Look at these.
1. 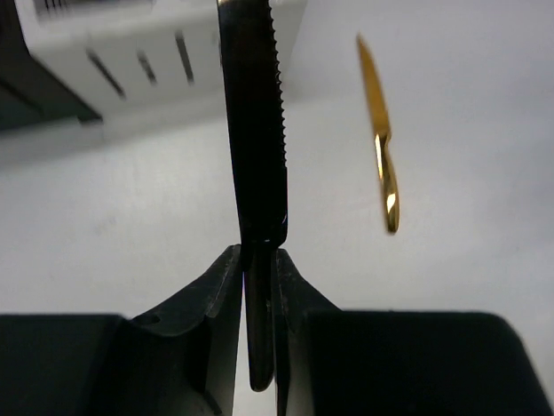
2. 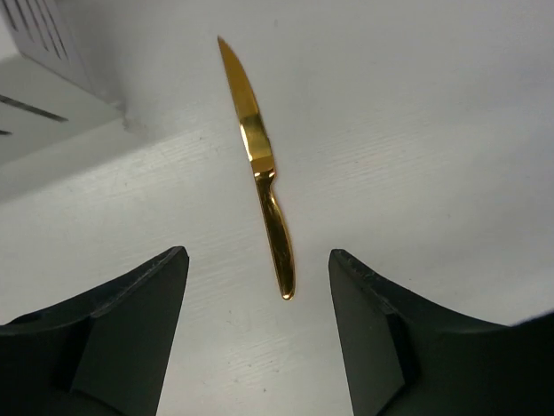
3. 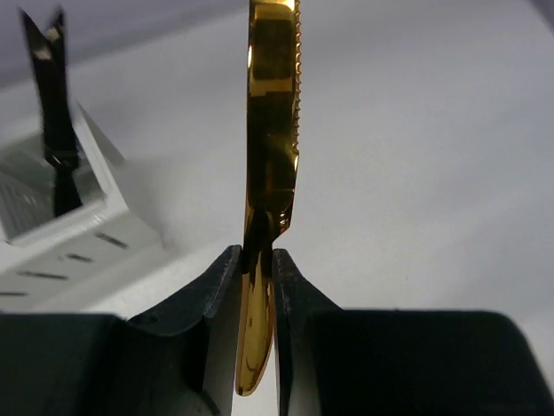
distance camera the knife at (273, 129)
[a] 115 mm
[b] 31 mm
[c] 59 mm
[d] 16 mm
[a]

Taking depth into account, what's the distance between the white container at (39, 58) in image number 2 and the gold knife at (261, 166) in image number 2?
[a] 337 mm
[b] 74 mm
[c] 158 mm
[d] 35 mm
[c]

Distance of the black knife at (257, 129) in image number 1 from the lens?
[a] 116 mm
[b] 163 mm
[a]

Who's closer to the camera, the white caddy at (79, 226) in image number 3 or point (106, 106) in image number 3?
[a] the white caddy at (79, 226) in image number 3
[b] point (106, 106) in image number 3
[a]

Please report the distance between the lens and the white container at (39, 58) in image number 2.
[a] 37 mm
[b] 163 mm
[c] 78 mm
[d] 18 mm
[b]

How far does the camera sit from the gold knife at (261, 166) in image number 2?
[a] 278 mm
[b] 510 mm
[a]

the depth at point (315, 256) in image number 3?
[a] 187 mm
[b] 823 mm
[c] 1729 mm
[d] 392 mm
[d]

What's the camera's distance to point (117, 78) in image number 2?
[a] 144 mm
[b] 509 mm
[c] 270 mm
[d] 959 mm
[c]

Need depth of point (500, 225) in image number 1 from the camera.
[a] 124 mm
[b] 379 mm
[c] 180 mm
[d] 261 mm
[b]

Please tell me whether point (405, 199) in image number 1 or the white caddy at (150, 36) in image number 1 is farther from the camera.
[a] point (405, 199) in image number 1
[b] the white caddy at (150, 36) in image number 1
[a]

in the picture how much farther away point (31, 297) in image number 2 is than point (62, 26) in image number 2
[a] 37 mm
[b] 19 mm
[a]

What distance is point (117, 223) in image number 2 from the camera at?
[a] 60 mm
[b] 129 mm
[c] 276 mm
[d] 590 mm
[c]

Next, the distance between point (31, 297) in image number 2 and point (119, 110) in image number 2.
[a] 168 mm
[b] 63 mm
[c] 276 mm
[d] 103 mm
[a]

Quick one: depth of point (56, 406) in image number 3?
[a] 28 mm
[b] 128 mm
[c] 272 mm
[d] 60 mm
[a]

